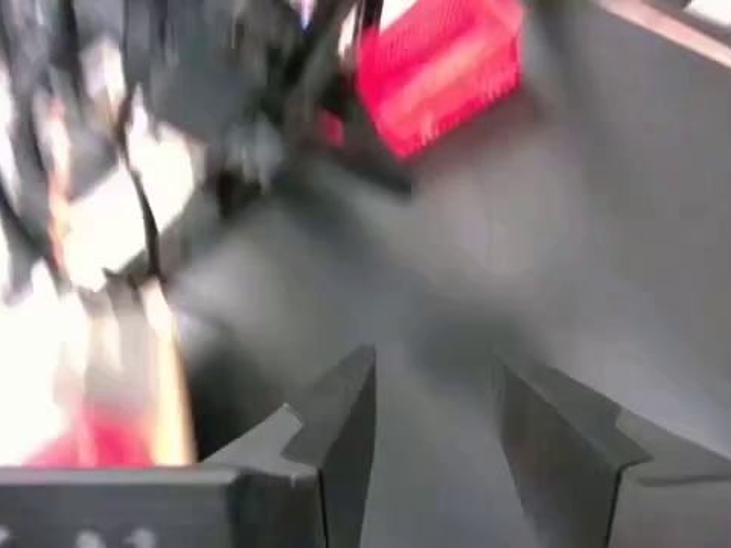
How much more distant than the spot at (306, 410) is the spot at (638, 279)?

roughly 186 mm

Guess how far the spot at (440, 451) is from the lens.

roughly 283 mm

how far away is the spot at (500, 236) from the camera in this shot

roughly 314 mm

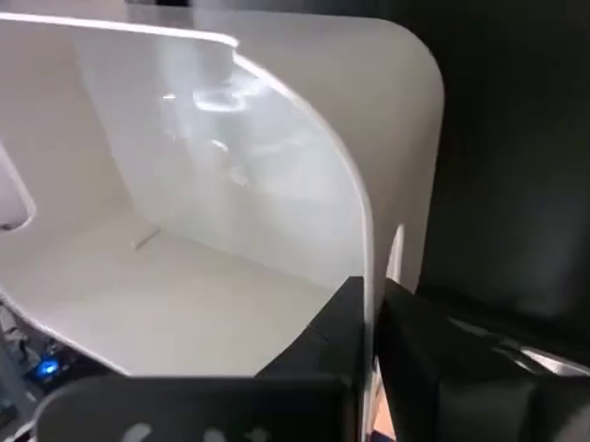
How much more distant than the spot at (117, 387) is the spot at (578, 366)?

roughly 180 mm

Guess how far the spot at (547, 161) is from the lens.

roughly 191 mm

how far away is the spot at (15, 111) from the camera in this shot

roughly 204 mm

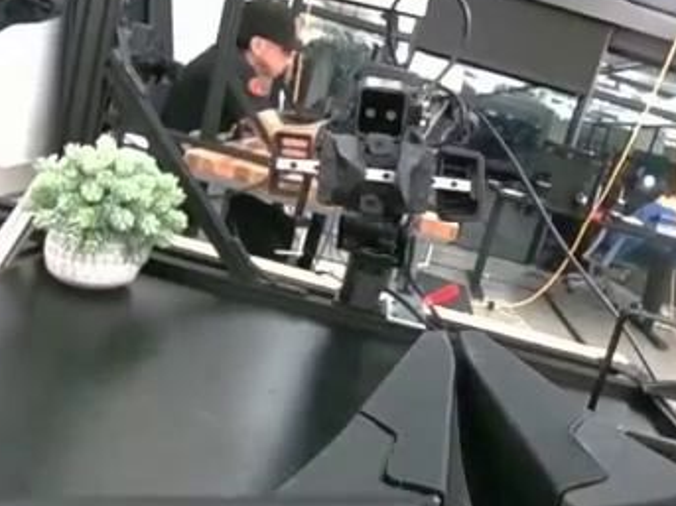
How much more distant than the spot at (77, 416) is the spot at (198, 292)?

roughly 329 mm

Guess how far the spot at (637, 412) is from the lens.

roughly 724 mm

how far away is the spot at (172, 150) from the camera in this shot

roughly 825 mm

